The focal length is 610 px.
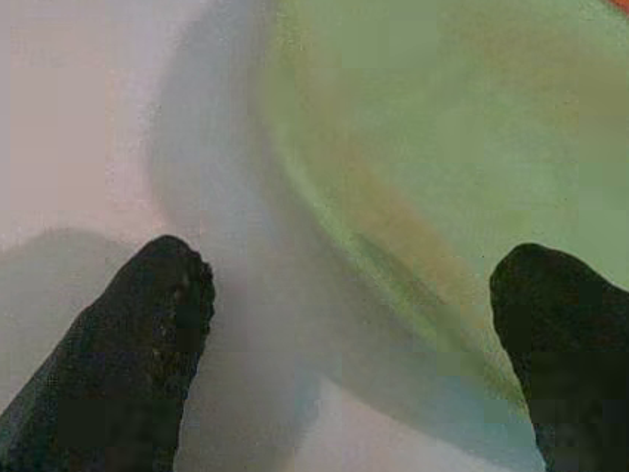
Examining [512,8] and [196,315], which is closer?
[196,315]

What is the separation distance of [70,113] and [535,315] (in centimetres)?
10.5

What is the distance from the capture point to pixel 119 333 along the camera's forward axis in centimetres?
7.0

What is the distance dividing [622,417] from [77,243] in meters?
0.095

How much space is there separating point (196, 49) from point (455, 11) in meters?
0.096

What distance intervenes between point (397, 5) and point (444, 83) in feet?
0.111

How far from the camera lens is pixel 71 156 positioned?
0.126 metres

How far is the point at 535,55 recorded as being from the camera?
208mm

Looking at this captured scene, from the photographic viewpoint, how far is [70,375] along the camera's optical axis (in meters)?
0.065

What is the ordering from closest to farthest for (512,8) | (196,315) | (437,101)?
(196,315) < (437,101) < (512,8)

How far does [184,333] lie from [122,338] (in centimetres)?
1.5

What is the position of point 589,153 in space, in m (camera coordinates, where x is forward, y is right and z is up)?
(0.189, 0.086, 0.026)

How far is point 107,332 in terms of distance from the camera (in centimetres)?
7.1

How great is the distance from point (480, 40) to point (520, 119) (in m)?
0.035

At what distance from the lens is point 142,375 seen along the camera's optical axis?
0.221 ft

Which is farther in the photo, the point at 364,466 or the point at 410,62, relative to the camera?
the point at 410,62

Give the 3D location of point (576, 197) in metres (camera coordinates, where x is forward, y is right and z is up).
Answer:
(0.173, 0.075, 0.011)

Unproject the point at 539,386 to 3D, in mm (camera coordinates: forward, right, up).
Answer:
(88, 33, -22)

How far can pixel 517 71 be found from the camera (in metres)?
0.199

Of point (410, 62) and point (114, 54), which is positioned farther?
point (410, 62)

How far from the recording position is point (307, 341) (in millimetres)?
119

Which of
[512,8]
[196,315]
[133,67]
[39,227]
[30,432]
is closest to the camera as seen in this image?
[30,432]

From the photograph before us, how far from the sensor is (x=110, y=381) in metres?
0.065
